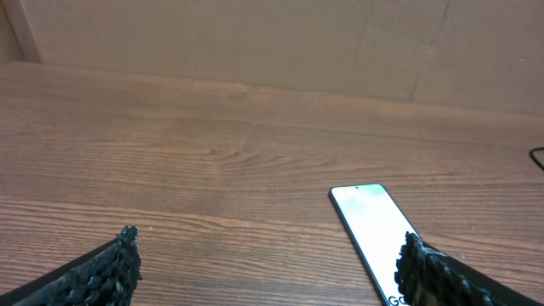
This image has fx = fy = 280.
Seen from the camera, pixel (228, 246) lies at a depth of 276 mm.
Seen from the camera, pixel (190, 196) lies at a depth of 324 mm.
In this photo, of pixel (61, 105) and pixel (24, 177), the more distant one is pixel (61, 105).
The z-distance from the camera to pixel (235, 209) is 315 mm.
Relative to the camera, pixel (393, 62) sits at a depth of 576 mm.
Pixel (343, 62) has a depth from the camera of 577 mm.
